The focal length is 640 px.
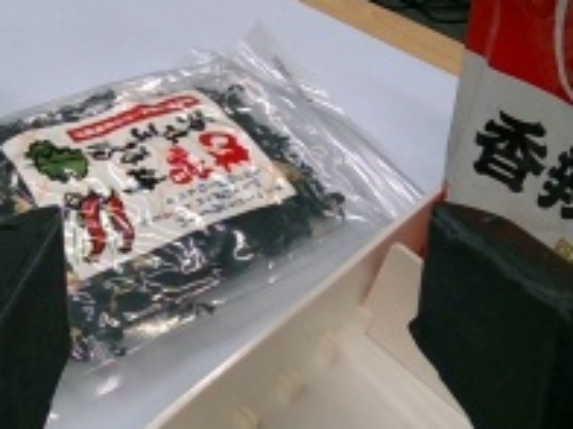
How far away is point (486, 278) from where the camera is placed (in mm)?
89

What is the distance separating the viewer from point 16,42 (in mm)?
410

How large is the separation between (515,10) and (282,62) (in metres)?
0.217

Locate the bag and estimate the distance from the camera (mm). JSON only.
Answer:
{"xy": [144, 191], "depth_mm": 300}

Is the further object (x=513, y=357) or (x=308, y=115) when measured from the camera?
(x=308, y=115)

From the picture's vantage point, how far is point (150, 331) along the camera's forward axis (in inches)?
10.23

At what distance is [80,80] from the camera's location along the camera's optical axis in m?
0.392

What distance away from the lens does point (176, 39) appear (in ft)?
1.437

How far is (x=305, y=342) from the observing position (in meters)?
0.254

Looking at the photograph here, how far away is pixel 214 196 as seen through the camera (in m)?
0.309

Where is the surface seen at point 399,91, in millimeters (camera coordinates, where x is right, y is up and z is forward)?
(71, 80, 426)

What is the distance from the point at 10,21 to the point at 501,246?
429mm

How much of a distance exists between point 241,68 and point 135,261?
0.584ft

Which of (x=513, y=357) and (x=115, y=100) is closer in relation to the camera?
(x=513, y=357)

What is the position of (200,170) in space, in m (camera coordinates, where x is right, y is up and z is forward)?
(-0.044, 0.022, 0.319)

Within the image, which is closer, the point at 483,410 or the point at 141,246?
the point at 483,410

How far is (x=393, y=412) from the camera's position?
0.874ft

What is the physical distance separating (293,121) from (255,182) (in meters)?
0.061
